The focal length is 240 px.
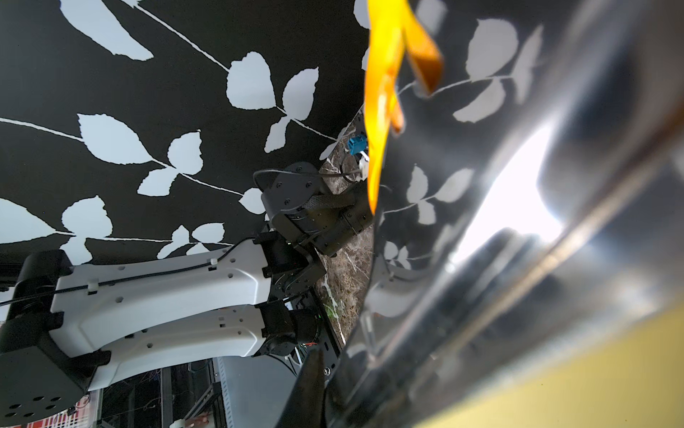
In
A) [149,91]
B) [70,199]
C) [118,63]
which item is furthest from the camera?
[70,199]

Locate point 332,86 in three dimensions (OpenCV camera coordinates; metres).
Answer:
(-0.021, -0.257, 0.530)

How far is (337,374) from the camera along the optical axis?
79mm

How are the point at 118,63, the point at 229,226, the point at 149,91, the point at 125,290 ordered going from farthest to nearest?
the point at 229,226 > the point at 149,91 > the point at 118,63 > the point at 125,290

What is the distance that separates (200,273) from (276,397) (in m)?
0.451

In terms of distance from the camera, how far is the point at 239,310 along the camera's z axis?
0.371m

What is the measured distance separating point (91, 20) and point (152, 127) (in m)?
0.143

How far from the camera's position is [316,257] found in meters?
0.308

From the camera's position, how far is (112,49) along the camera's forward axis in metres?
0.343

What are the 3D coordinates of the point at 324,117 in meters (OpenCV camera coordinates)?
(-0.042, -0.209, 0.570)

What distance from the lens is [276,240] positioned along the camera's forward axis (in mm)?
305

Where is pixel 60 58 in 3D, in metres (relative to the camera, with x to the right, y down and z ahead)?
(-0.381, -0.197, 0.325)

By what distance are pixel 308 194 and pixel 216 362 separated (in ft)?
2.582

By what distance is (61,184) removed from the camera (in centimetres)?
41.4

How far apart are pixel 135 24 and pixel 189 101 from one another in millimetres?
110

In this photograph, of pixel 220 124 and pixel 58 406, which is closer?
pixel 58 406

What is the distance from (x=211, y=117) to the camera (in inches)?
18.06

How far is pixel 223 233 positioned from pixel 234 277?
1.462 feet

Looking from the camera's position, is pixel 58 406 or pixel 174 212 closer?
pixel 58 406

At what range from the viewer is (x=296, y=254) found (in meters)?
0.304

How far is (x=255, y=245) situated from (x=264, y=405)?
1.609 ft

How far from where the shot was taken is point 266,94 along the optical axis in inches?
18.83
